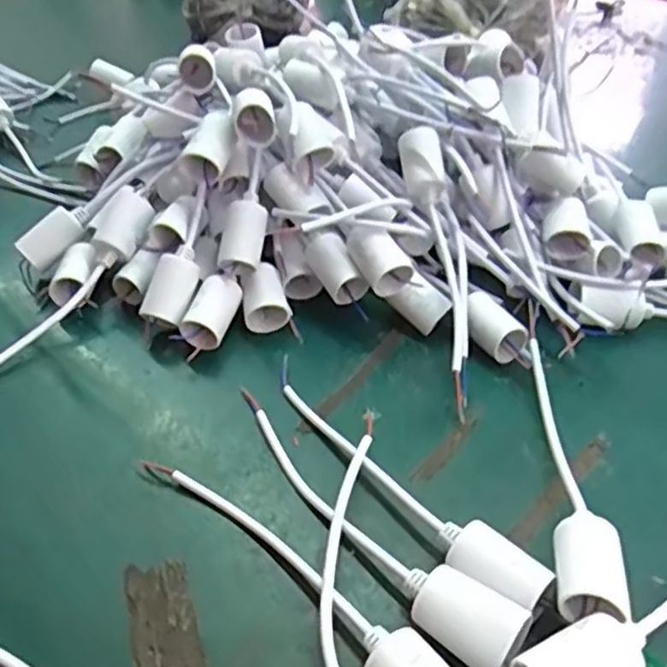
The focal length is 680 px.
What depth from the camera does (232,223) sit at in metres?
0.445

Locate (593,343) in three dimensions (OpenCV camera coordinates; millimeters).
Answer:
(170, 6, 441)

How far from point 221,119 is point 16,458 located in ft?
0.816

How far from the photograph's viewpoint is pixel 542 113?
1.667 ft

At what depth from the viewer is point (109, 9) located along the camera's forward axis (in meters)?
1.231

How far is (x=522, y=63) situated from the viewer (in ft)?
1.640

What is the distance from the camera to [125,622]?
0.992ft

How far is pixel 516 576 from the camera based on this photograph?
292mm

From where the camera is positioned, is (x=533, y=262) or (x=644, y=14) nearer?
(x=533, y=262)

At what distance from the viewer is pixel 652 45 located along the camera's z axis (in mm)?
915

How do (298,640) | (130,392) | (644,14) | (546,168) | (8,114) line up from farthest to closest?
(644,14)
(8,114)
(546,168)
(130,392)
(298,640)

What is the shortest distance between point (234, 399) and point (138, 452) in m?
0.064

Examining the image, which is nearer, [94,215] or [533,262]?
[533,262]

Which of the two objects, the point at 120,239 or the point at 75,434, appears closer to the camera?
the point at 75,434

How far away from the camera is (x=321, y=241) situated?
1.476ft

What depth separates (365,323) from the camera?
17.81 inches

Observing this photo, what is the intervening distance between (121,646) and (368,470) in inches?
5.53

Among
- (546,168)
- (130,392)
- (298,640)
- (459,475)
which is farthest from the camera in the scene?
(546,168)

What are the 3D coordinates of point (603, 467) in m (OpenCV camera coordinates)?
(0.149, 0.074, 0.373)

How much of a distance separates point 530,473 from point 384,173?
0.810 ft

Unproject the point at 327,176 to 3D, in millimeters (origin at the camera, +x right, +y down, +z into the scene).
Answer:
(-5, -112, 481)

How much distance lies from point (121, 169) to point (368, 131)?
0.634 feet

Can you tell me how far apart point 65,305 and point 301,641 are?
0.904 feet
